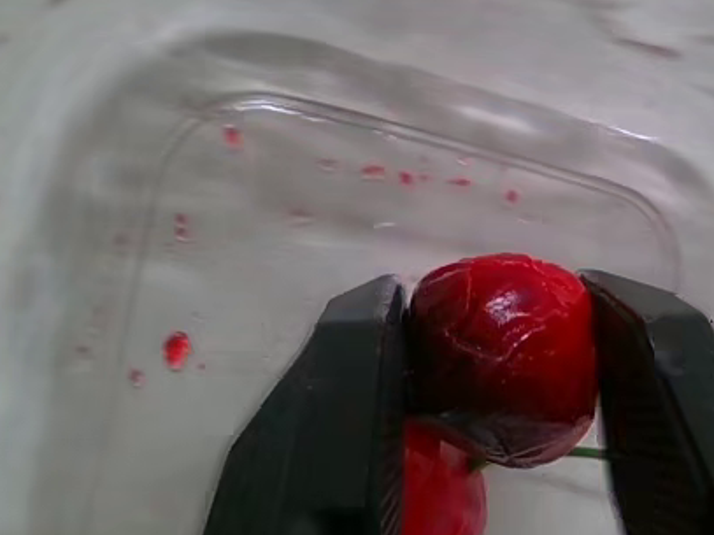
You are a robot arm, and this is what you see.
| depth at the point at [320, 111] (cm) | 12 |
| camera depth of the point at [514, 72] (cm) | 12 |
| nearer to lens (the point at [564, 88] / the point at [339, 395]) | point at [339, 395] |
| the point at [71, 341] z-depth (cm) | 12 |
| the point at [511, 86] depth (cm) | 12 |
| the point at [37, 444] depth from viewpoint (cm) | 12 |
